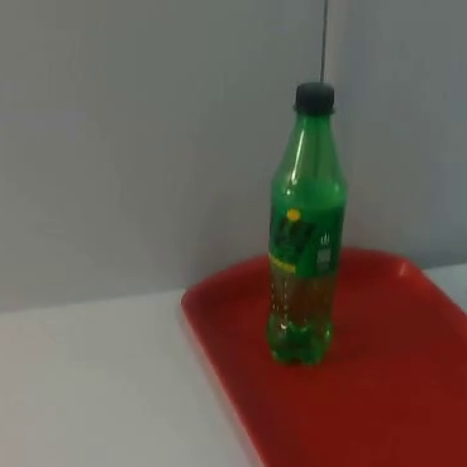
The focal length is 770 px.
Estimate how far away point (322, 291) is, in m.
0.64
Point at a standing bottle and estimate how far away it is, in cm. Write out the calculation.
Position in the image: (305, 241)
Endpoints: (296, 362), (316, 82)
Size in the image = sqrt((316 - 296)^2 + (362 - 82)^2) = 281 px
Real size: about 23.7 cm
Distance = focal length * real size / size in the image = 770 * 23.7 / 281 = 64.9 cm
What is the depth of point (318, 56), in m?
0.67
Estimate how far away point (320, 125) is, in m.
0.57
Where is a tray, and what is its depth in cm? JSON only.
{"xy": [434, 430], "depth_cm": 62.0}
